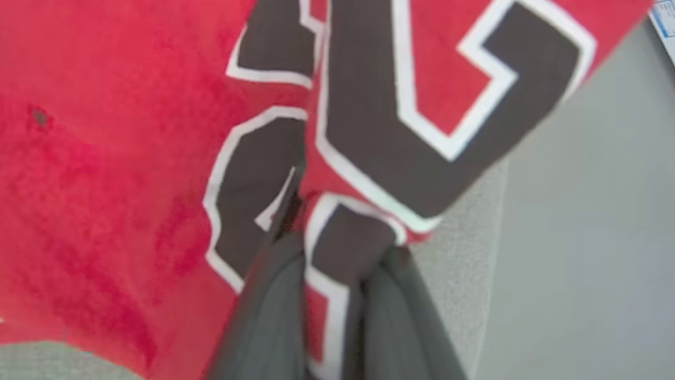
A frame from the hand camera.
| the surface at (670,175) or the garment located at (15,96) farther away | The surface at (670,175). |
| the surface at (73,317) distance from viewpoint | 14.0 centimetres. |
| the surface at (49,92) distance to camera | 12.8 centimetres. |
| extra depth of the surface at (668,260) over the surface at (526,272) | 12.8 centimetres. |
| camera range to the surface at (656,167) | 88.1 centimetres. |
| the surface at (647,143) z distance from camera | 85.5 centimetres. |
